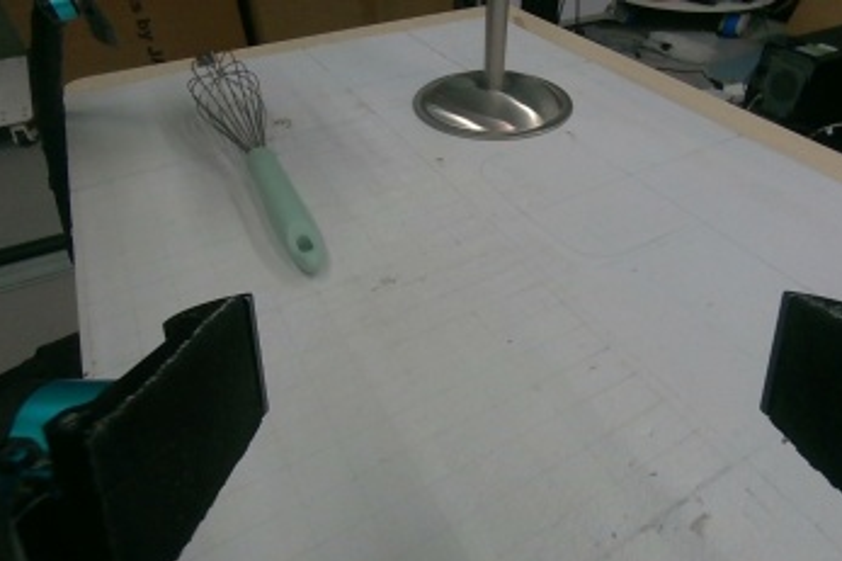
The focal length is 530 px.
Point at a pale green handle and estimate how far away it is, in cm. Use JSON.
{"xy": [297, 231], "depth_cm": 31.9}
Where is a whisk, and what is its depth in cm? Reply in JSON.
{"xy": [222, 83], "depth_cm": 53.6}
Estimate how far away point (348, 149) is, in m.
0.43
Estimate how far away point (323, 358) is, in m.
0.27
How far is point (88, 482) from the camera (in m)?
0.05
